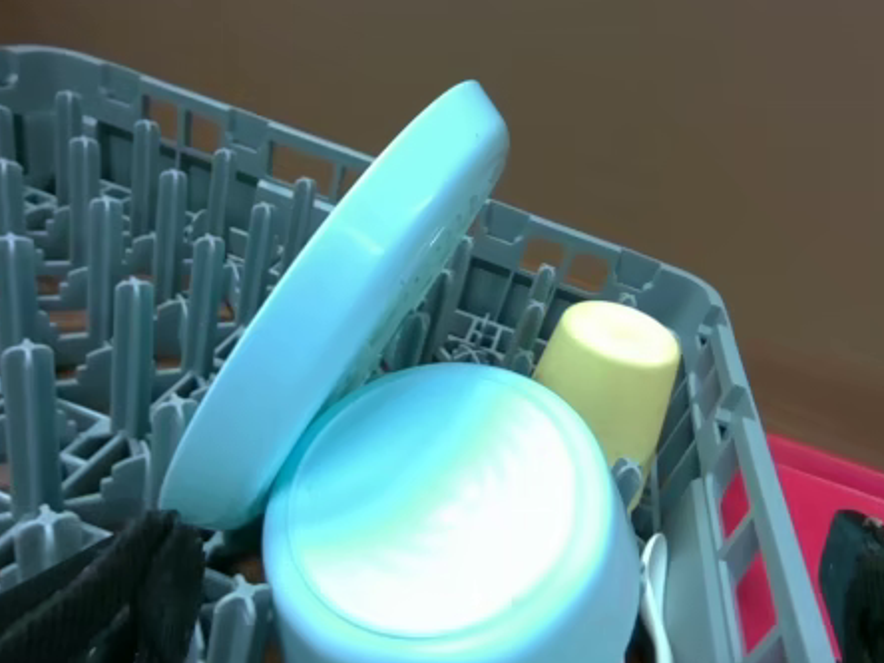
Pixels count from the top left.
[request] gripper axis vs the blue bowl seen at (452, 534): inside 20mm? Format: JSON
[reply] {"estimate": false}
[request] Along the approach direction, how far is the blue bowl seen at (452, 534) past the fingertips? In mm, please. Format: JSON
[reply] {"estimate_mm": 56}
